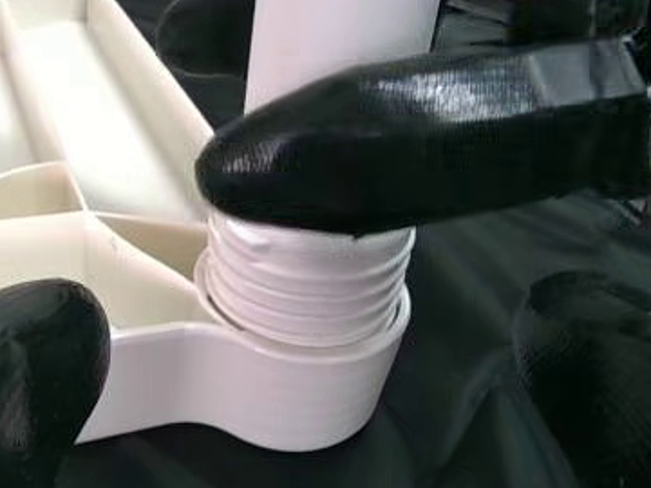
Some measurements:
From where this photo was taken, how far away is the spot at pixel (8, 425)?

0.066 meters

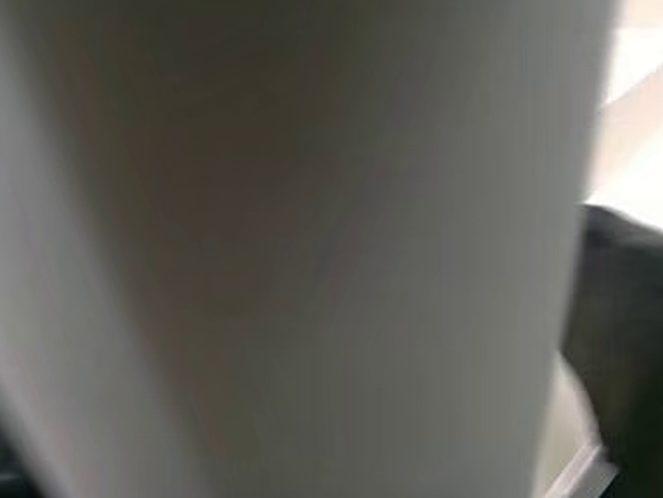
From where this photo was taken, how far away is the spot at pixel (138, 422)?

0.077 meters

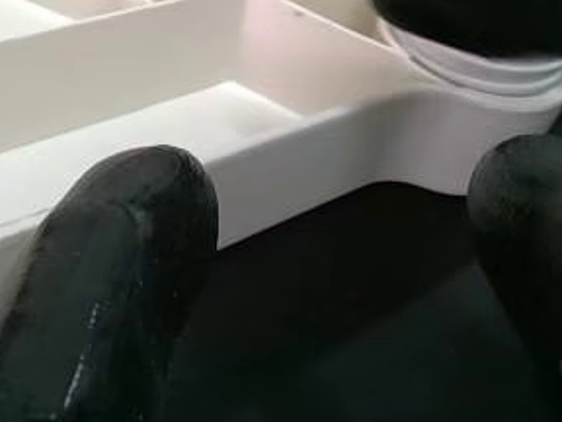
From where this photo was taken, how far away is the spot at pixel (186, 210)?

0.086 meters

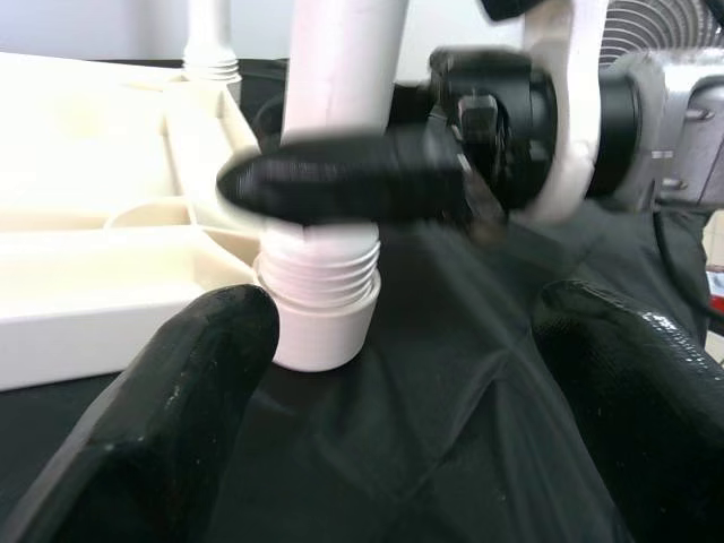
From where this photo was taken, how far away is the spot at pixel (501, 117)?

0.129 meters

